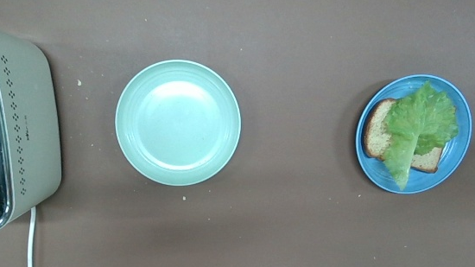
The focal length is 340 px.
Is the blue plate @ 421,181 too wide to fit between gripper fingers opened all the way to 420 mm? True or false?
False
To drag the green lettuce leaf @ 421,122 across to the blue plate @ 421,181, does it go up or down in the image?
Down
